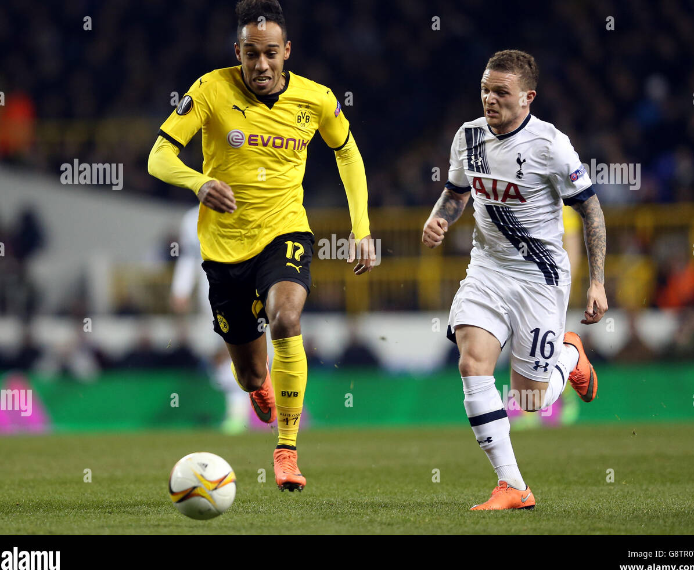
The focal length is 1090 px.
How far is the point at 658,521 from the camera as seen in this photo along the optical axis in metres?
4.99

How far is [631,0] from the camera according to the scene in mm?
18720

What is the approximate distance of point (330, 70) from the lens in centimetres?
1908

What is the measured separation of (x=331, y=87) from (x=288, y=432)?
41.9 ft

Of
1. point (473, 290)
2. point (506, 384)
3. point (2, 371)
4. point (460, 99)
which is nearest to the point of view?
point (473, 290)

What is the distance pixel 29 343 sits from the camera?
15.4 metres

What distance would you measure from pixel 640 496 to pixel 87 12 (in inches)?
686

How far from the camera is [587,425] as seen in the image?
12560 millimetres

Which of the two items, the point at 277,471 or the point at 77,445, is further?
the point at 77,445

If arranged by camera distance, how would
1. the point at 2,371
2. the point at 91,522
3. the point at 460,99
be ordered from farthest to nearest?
the point at 460,99 > the point at 2,371 > the point at 91,522

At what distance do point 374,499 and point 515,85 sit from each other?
2.41 metres

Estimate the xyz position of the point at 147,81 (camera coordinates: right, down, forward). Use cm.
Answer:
(-360, -369, 1964)

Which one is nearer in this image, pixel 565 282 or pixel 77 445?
pixel 565 282

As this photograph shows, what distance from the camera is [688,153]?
52.3ft

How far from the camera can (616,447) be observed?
949cm

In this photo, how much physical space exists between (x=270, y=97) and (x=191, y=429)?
7.58 m

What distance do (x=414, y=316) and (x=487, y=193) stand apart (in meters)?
9.47

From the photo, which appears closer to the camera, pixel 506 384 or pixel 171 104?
pixel 506 384

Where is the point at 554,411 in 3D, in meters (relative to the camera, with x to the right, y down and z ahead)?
(2.48, 1.52, 12.98)

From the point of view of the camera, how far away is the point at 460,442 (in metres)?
10.6

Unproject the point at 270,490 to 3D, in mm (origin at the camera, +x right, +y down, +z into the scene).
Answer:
(-464, 1248, 6588)

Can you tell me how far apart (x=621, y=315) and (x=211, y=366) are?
209 inches

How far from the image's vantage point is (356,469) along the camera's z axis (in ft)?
26.4
